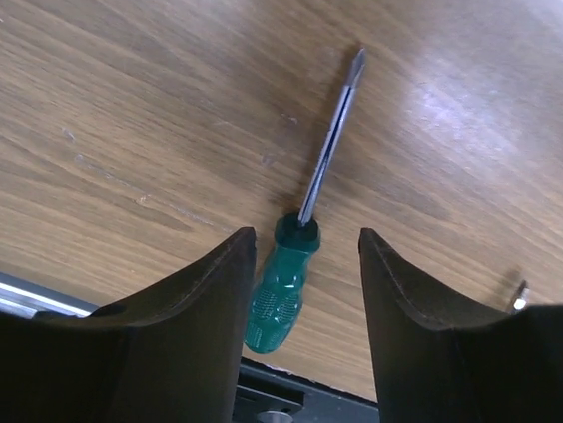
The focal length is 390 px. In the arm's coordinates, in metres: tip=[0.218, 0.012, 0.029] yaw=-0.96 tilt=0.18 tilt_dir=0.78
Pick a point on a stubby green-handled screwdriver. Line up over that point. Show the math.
Stubby green-handled screwdriver: pixel (276, 303)
Spot straight below the gripper: (306, 217)
Gap right in the picture ≈ -0.015 m
Gap up in the picture ≈ -0.041 m
Picture right, in the arm's axes = (cos(yaw), sin(yaw)) = (cos(-0.96), sin(-0.96)) = (0.574, -0.819)
Picture up, in the arm's axes = (-sin(yaw), cos(yaw)) = (0.819, 0.574)
Move = gap right × picture right + gap up × picture up = -0.015 × (0.574, -0.819) + (-0.041) × (0.819, 0.574) = (-0.042, -0.011) m
New position = tip + move = (0.218, 0.012) + (-0.042, -0.011) = (0.176, 0.001) m
Distance to move = √((-0.042)² + (-0.011)²) = 0.043 m
Lined up before moving (within 0.02 m)? 0.043 ≥ 0.02, so no
